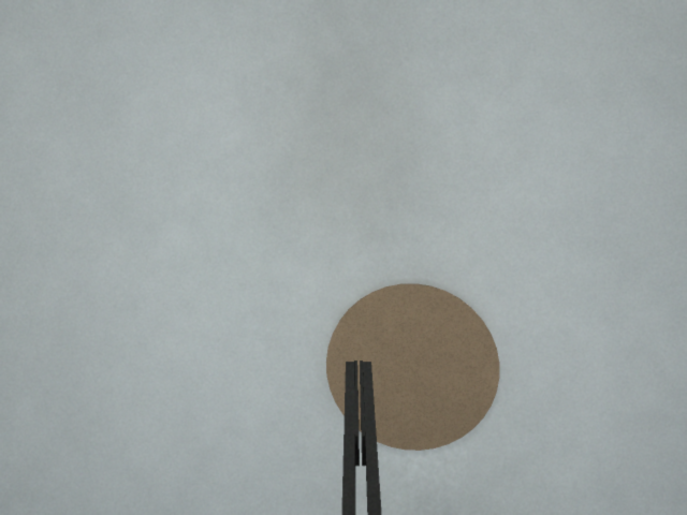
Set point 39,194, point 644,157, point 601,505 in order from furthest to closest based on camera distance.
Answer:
point 39,194 → point 601,505 → point 644,157

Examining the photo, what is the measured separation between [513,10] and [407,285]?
15.1 cm

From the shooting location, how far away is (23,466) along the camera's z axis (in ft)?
0.880

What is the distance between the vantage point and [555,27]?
20.1cm

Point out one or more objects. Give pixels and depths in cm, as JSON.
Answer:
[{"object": "coaster", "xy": [418, 364], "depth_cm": 22.4}]

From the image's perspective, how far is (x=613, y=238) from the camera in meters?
0.208

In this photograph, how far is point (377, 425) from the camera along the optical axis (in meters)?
0.230

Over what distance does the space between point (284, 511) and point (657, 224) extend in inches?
10.47

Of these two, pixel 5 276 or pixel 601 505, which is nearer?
pixel 601 505

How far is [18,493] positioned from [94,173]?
0.223 meters

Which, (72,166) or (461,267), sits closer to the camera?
(461,267)

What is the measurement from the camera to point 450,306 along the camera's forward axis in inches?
8.59

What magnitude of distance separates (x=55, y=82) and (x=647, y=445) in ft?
1.293

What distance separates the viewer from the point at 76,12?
23.1 cm

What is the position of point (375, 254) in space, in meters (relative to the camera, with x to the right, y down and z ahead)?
(0.018, -0.002, 0.224)

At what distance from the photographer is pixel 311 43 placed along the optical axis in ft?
0.712

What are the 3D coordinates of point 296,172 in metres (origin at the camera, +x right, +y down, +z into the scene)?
(-0.026, -0.048, 0.225)

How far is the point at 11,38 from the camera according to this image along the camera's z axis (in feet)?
0.781
